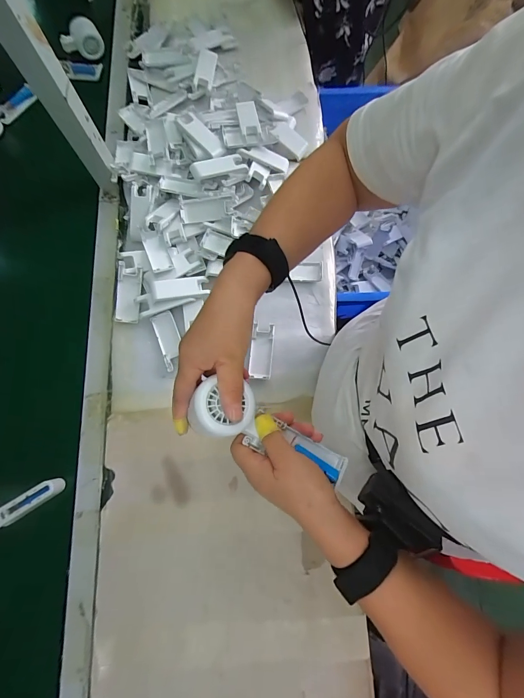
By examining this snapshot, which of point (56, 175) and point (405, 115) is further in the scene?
point (56, 175)

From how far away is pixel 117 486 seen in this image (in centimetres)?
52.8

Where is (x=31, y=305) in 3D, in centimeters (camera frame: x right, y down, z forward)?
(-65.7, -12.3, 94.7)

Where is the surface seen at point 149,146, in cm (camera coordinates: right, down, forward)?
(-20.8, -37.5, 61.3)

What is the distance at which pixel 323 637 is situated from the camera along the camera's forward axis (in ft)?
1.612

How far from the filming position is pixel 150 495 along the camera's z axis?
0.535 metres

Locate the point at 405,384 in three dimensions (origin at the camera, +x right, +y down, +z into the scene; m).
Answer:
(0.102, 0.026, 0.237)

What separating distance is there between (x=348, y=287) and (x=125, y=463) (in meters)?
0.655

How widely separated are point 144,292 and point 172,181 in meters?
0.221

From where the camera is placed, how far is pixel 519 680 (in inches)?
9.44

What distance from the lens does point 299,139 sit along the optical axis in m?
0.677

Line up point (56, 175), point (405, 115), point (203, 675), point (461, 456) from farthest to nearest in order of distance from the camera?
point (56, 175)
point (203, 675)
point (405, 115)
point (461, 456)

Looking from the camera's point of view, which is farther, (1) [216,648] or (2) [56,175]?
(2) [56,175]

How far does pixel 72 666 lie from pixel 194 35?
44.89 inches

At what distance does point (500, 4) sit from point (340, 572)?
171.4 cm

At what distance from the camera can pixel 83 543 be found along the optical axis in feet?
1.683

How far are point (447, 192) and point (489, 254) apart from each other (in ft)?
0.230

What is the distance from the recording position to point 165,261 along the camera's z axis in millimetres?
584

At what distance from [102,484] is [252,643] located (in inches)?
12.94

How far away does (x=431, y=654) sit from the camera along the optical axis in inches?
9.57

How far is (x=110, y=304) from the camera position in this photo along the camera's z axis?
599 mm

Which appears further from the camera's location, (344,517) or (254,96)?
(254,96)

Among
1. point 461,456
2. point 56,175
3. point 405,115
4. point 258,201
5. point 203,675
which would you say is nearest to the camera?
point 461,456
